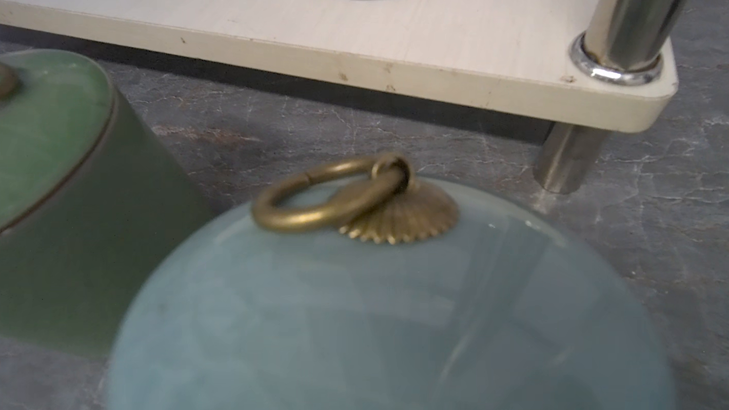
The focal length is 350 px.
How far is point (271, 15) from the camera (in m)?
0.162
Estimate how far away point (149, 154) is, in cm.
12.0
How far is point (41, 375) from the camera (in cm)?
14.4
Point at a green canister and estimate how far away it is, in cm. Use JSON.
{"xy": [41, 201], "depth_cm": 8.9}
